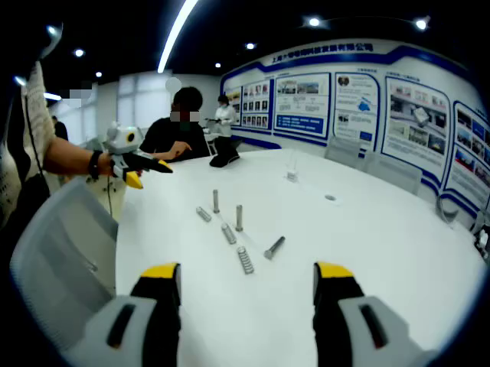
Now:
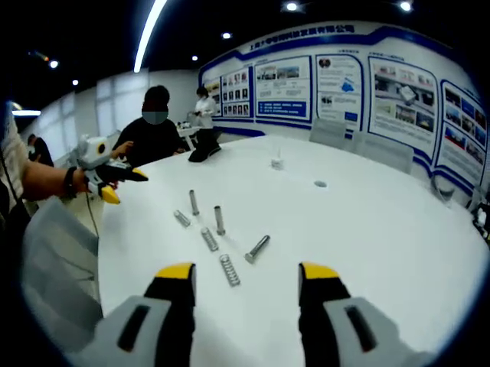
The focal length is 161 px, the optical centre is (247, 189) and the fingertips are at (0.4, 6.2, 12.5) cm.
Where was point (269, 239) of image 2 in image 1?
[284, 240]
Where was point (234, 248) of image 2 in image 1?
[251, 243]
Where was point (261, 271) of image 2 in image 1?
[276, 268]
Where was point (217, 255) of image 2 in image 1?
[235, 248]
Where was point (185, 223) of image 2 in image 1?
[206, 219]
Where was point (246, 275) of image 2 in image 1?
[262, 269]
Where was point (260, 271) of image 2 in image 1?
[276, 267]
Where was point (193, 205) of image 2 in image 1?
[215, 203]
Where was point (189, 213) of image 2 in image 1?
[210, 210]
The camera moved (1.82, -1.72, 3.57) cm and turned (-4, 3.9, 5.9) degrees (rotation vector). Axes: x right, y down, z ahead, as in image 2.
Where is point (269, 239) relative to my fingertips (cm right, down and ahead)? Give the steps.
Same point in image 1: (284, 240)
Lens distortion: too large to triangulate
Estimated depth ≈ 27.1 cm
Right of the camera ≈ 3.9 cm
Down from the camera ≈ 8.8 cm
From the fingertips = (right, down, depth) - fingertips = (3.9, 8.8, 27.1) - (0.4, 6.2, 12.5) = (3.5, 2.6, 14.6) cm
If I closed now, would that point be between the fingertips? no
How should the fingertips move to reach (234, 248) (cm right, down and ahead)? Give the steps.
Same point in image 1: (251, 243)
Lens distortion: small
With the camera's turn undone = (251, 243) rotated by (4, -3.9, -5.9) degrees = (245, 231)
Shift in y = 231 - 248 = -17 px
Pixels from centre = 231 - 189 = 42 px
Depth = (focal length * move down - pixels from centre * move ahead) / shift = (161 * (-1.72) - 42 * 3.57) / (-17) = (-276.92 - 149.94) / (-17) = -426.86 / (-17) = 25.1 cm
Right of the camera ≈ -2.1 cm
Down from the camera ≈ 9.7 cm
From the fingertips = (right, down, depth) - fingertips = (-2.1, 9.7, 25.1) - (0.4, 6.2, 12.5) = (-2.5, 3.5, 12.6) cm
If I closed now, would that point be between the fingertips? no
